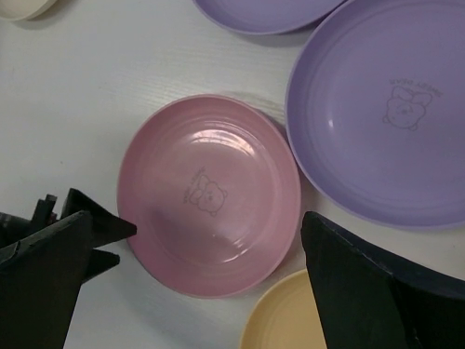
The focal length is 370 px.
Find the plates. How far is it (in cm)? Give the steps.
Location: (198, 221)
Endpoints: (209, 95), (209, 297)
Size in pixels = 297 - 95 = 202 px
True size ≈ 20.0 cm
Distance = focal length * true size / size in pixels = 370 * 20.0 / 202 = 36.6 cm
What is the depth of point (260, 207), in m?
0.355
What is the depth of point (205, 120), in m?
0.378
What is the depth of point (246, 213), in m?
0.361
